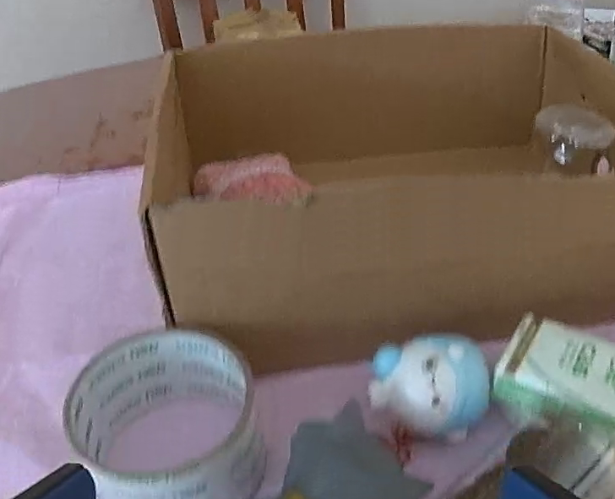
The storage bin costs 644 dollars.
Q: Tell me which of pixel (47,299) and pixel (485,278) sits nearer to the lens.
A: pixel (485,278)
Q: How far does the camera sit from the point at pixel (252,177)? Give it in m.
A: 0.395
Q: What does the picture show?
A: An open cardboard box sits on a table with a pink cloth, with a tape roll, a small blue and white figure, a green and white box and other small items in front of it.
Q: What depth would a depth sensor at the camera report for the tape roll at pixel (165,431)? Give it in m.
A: 0.286
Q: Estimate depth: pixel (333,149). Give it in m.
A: 0.472
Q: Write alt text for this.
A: Open cardboard box on a pink tablecloth with assorted small objects around it.
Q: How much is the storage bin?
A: The storage bin costs 644 dollars.
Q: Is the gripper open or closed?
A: It looks open.
